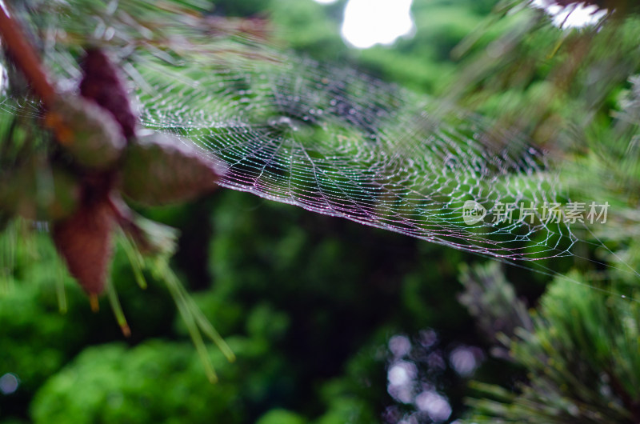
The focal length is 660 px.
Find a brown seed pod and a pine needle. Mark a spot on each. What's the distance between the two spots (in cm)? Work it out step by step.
Brown seed pod: pixel (166, 171), depth ≈ 23.9 cm
Pine needle: pixel (117, 308), depth ≈ 33.6 cm
Difference in the image plane ≈ 8.0 cm
Depth difference = 33.6 - 23.9 = 9.7 cm
Total distance = √(difference in the image plane² + depth difference²) = √(8.0² + 9.7²) = 12.6 cm
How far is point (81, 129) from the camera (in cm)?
22.5
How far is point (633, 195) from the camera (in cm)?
46.4
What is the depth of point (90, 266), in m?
0.262
